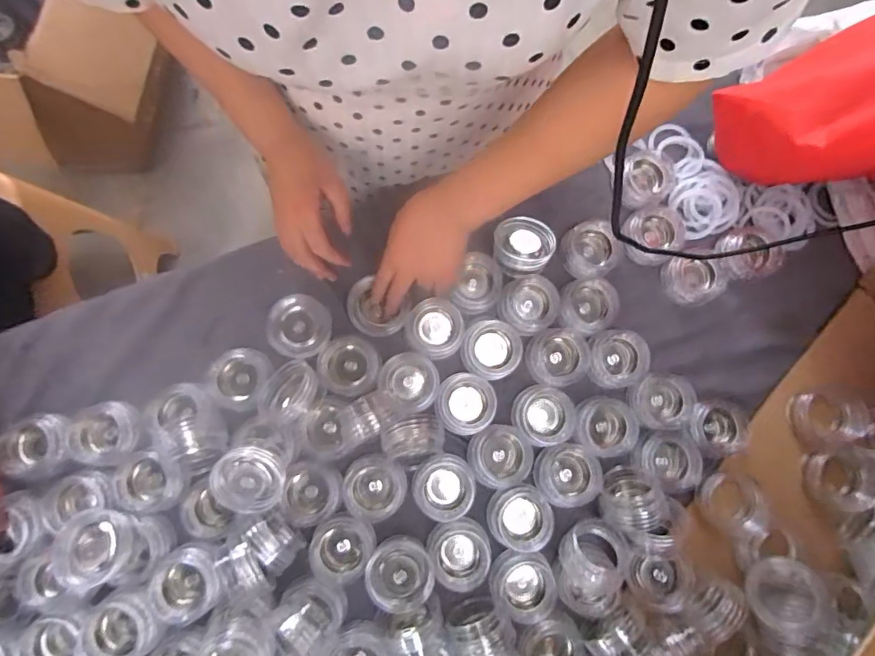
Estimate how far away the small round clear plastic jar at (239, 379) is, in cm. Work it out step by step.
Endpoints: (206, 375), (270, 375)
Real span ≈ 6.6 cm
Span in the image = 270 - 206 = 64 px
Focal length ≈ 480 px
Distance from the camera = focal length * real span / span in the image = 480 * 6.6 / 64 = 49.5 cm
